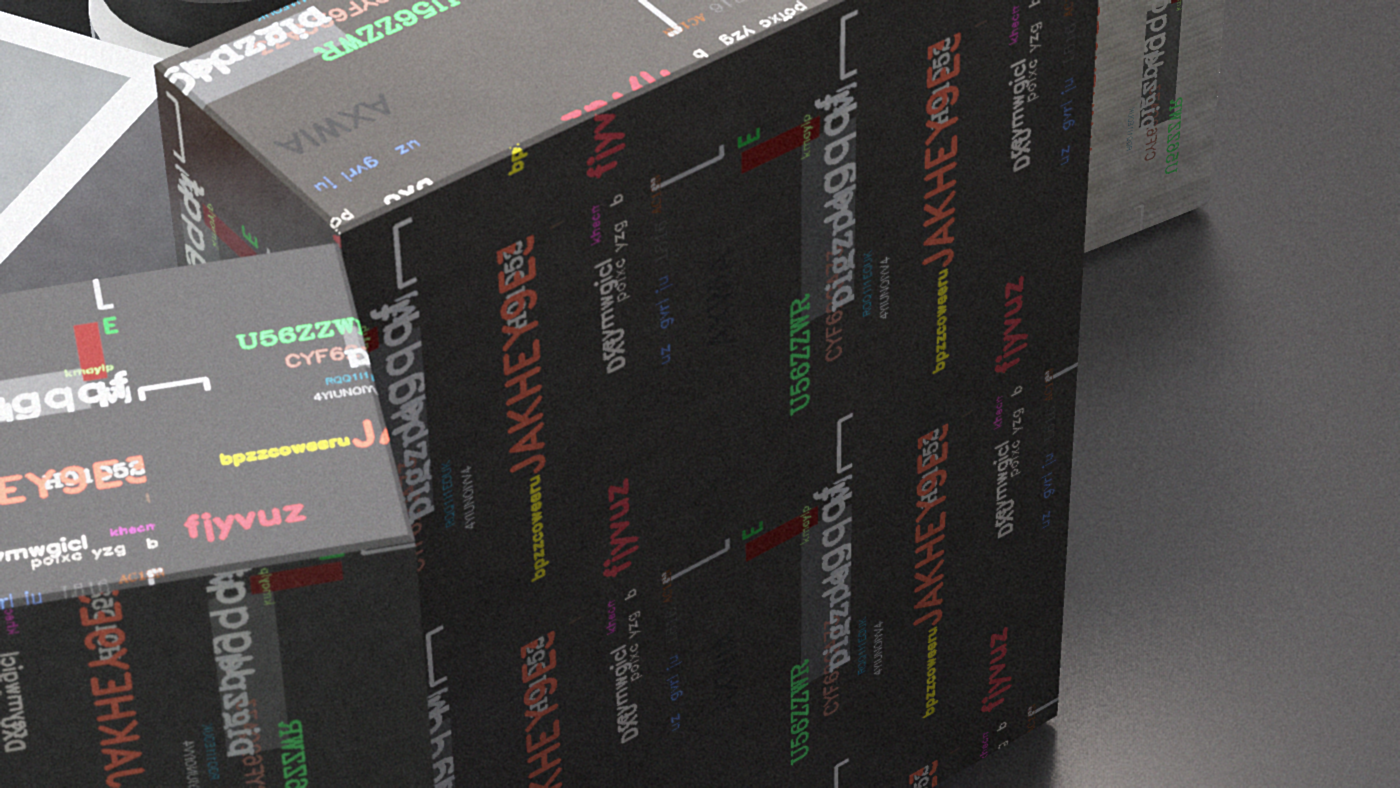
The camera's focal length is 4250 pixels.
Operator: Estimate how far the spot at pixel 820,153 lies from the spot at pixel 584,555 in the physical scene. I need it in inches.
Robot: 3 in.
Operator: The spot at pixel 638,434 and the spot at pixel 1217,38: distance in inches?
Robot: 11 in.
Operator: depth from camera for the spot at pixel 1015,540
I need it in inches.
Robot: 32 in.
